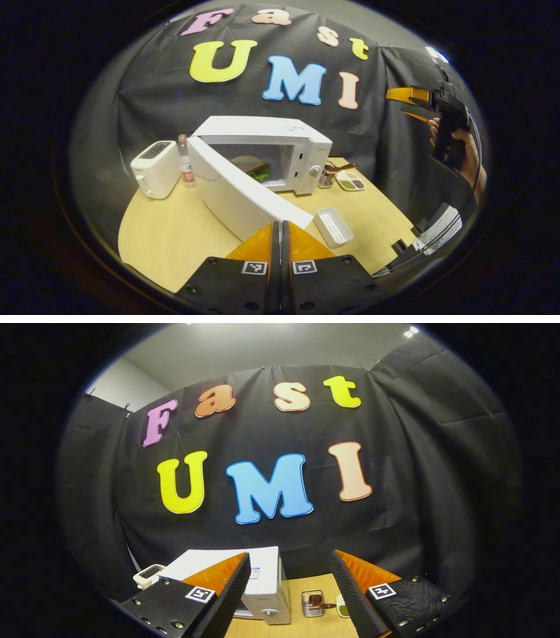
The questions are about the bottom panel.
How distant is the microwave at pixel (x=266, y=588) from the spot at pixel (x=291, y=538)? Reply in plain English.
The vector from the spot at pixel (x=291, y=538) to the microwave at pixel (x=266, y=588) has a length of 38.1 cm.
I'd like to know how much farther the spot at pixel (x=291, y=538) is than the microwave at pixel (x=266, y=588) from where the camera is. Reply in plain English.
Along the depth axis, the spot at pixel (x=291, y=538) lies beyond the microwave at pixel (x=266, y=588) by 37.1 cm.
The spot at pixel (x=236, y=500) is how far from the camera? Reply in plain English.
The scene depth at the spot at pixel (x=236, y=500) is 67.0 cm.
